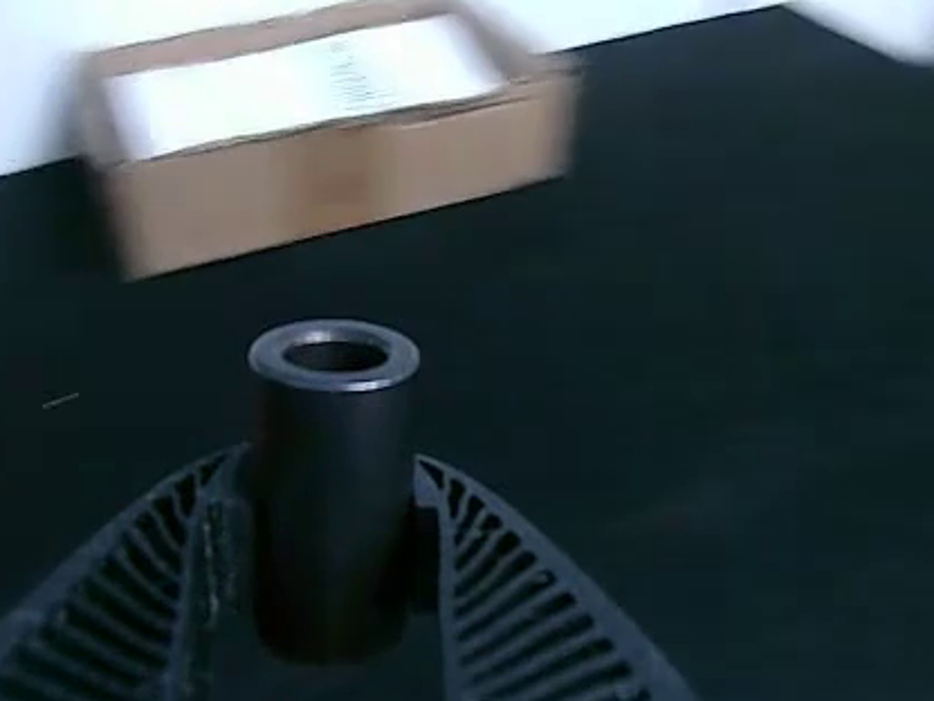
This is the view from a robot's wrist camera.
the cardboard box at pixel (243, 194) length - 7.5 inches
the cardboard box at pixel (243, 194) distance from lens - 15.2 inches
